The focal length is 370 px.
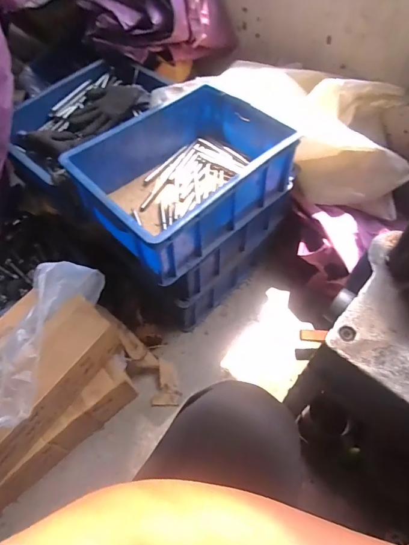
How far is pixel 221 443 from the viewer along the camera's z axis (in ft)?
1.207

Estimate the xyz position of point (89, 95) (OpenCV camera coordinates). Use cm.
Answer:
(-29.1, -44.7, 92.3)

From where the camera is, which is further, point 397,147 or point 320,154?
point 397,147

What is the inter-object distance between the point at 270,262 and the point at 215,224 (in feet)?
1.168

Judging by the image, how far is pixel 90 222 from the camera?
0.844 meters

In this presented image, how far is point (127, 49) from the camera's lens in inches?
36.73

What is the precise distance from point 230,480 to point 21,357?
0.400m

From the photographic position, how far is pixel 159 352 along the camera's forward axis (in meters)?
0.913

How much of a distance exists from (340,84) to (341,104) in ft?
0.203

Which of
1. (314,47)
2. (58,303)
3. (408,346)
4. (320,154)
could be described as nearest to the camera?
(408,346)

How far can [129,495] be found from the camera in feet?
0.942

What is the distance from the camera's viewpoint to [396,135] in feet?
3.292

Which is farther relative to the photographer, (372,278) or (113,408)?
(113,408)

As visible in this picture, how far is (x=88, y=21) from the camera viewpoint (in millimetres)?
965

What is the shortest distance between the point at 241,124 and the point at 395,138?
1.583 feet

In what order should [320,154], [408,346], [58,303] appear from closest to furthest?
[408,346] < [58,303] < [320,154]

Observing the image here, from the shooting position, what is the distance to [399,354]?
0.459 meters

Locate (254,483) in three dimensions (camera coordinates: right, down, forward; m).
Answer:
(0.048, 0.201, 0.349)

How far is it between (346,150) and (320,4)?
0.421 meters

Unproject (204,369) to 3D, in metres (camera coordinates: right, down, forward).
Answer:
(0.001, 0.236, 0.895)

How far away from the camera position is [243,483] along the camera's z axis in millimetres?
350

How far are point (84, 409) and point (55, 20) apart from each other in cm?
117.4
